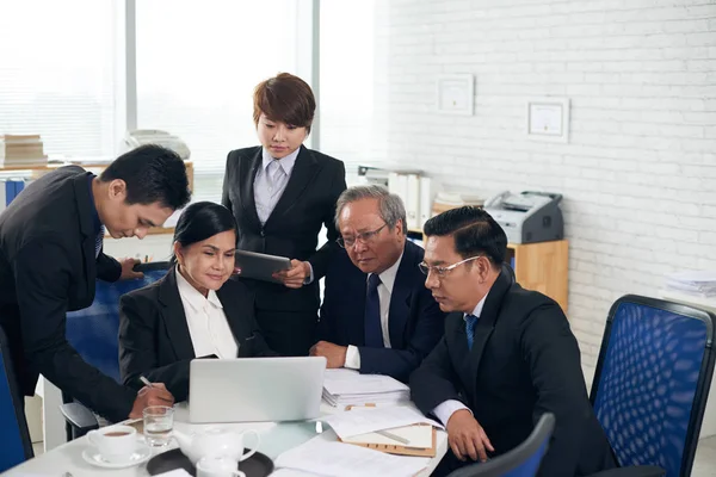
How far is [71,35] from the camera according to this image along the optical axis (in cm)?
627

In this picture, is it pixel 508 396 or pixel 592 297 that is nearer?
pixel 508 396

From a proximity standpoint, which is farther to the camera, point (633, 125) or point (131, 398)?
point (633, 125)

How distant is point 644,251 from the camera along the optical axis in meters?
5.66

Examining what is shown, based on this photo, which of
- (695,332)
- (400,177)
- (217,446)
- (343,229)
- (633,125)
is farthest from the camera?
(400,177)

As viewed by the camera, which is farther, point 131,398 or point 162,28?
point 162,28

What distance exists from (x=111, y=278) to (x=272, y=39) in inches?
170

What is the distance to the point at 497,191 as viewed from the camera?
661 cm

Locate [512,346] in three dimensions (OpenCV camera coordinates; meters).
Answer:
(0.42, 0.29, 2.69)

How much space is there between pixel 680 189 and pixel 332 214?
2.59 m

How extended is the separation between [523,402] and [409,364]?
46 cm

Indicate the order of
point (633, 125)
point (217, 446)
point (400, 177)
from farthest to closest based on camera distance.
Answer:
point (400, 177) → point (633, 125) → point (217, 446)

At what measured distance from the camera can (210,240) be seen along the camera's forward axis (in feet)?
9.61

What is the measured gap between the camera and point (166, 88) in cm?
676

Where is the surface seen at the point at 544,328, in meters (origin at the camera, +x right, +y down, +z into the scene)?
(0.50, 0.24, 2.63)

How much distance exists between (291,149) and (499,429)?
1343mm

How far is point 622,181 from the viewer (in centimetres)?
577

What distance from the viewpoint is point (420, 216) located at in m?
6.78

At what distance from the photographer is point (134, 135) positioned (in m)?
6.14

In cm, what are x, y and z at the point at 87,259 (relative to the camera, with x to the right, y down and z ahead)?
(-72, 6, 264)

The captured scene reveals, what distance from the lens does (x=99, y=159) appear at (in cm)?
622

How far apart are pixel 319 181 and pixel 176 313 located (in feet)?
3.11

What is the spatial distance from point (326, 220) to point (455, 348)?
0.97m
